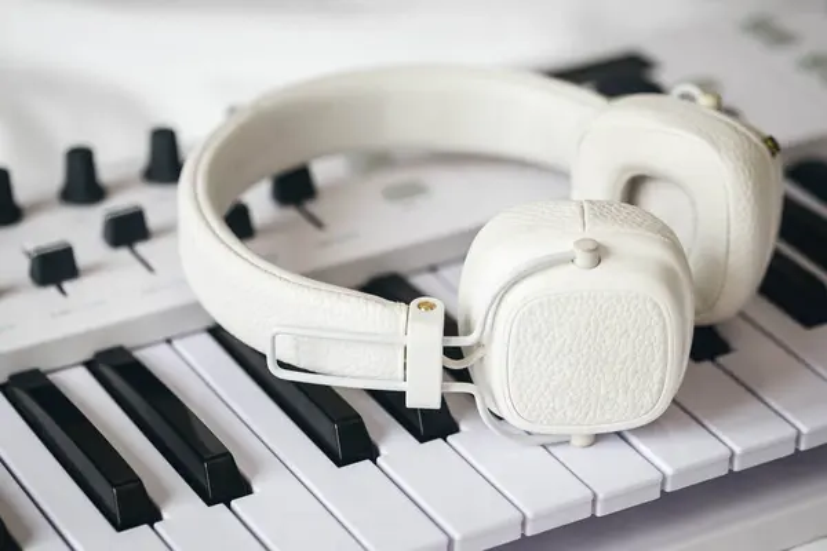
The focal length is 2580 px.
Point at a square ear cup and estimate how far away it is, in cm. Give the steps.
Position in the image: (579, 317)
Edges: (543, 204), (615, 430)
Size in the image = √((615 − 543)² + (430 − 204)²) = 237 px
True size ≈ 7.1 cm
Distance = focal length × true size ÷ size in the image = 2580 × 7.1 ÷ 237 = 77.3 cm
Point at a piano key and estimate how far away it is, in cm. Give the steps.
Position in the image: (503, 455)
Edges: (407, 278), (556, 526)
Size in the image = √((556 − 407)² + (526 − 278)²) = 289 px
True size ≈ 8.9 cm
Distance = focal length × true size ÷ size in the image = 2580 × 8.9 ÷ 289 = 79.5 cm
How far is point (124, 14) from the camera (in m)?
1.057
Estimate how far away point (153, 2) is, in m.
1.058
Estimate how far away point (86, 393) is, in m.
0.843
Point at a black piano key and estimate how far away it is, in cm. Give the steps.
Position in the image: (306, 405)
Edges: (211, 328), (374, 459)
Size in the image = √((374 − 211)² + (459 − 328)²) = 209 px
True size ≈ 6.7 cm
Distance = focal length × true size ÷ size in the image = 2580 × 6.7 ÷ 209 = 82.7 cm
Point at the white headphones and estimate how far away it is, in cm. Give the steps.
Position in the image: (527, 269)
Edges: (179, 232), (771, 248)
Size in the image = √((771 − 179)² + (248 − 232)²) = 592 px
True size ≈ 18.3 cm
Distance = focal length × true size ÷ size in the image = 2580 × 18.3 ÷ 592 = 79.8 cm
